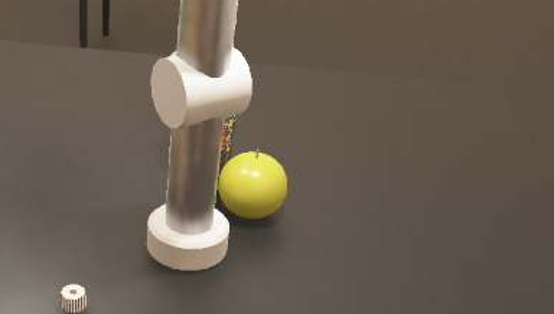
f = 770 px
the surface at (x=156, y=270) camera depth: 757 millimeters
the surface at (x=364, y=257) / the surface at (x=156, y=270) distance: 222 millimeters
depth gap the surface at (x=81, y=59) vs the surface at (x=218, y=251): 412 millimeters
